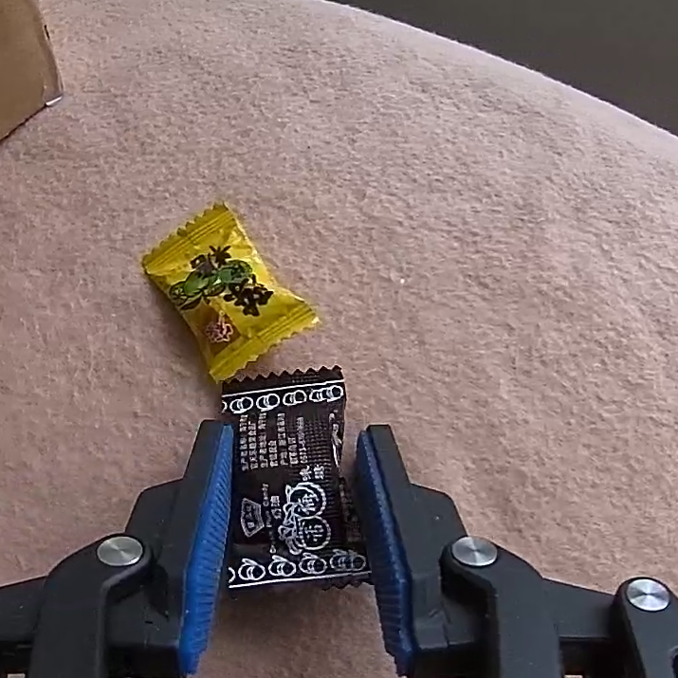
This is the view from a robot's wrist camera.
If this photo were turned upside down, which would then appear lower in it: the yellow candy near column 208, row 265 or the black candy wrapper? the yellow candy
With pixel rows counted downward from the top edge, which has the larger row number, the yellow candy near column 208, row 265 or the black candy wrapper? the black candy wrapper
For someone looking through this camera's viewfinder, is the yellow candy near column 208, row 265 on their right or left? left
